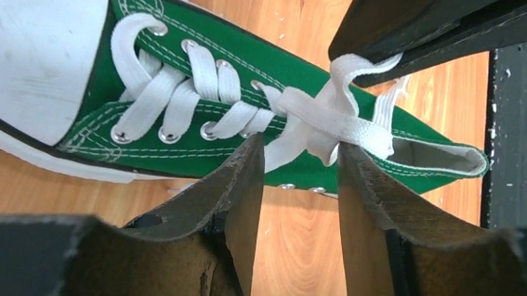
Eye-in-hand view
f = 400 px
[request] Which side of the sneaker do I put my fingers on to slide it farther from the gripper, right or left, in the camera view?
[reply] right
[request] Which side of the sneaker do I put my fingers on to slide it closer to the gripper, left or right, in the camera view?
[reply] left
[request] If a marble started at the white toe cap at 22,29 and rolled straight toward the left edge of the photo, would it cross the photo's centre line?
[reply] no
